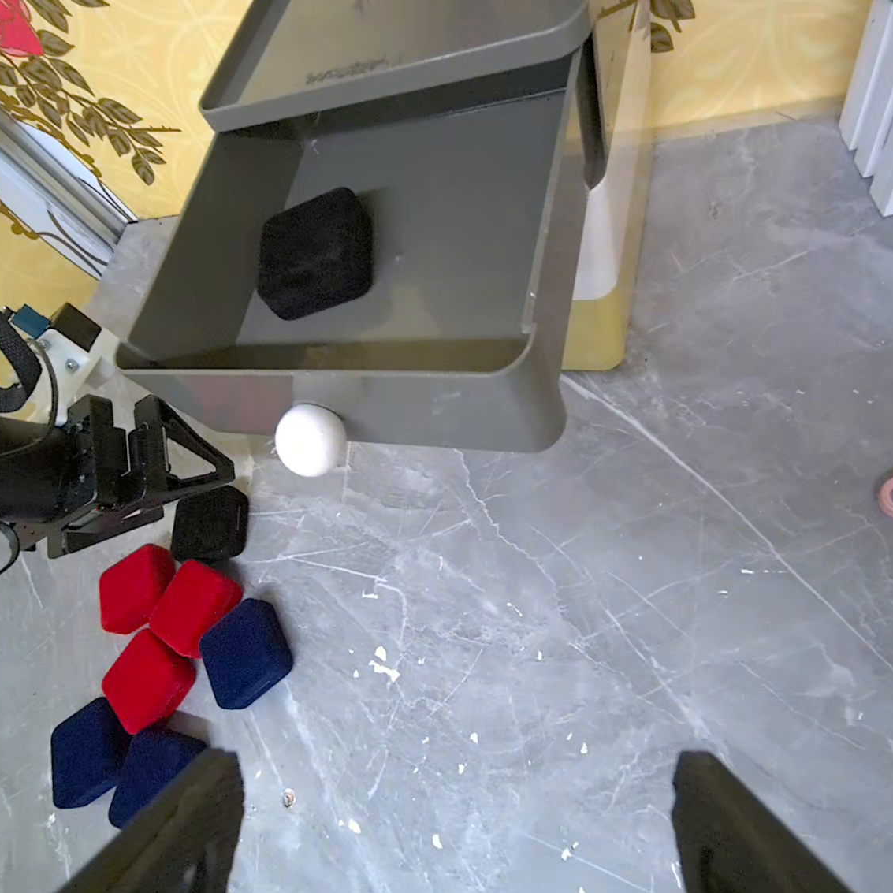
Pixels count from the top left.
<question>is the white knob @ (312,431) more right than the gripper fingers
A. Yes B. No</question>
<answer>B</answer>
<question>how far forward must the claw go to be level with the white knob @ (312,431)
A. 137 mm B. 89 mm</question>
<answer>A</answer>
